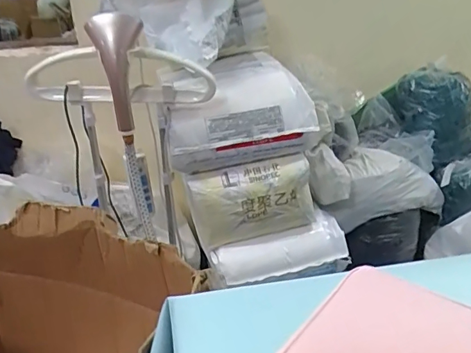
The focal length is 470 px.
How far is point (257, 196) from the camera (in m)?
1.217
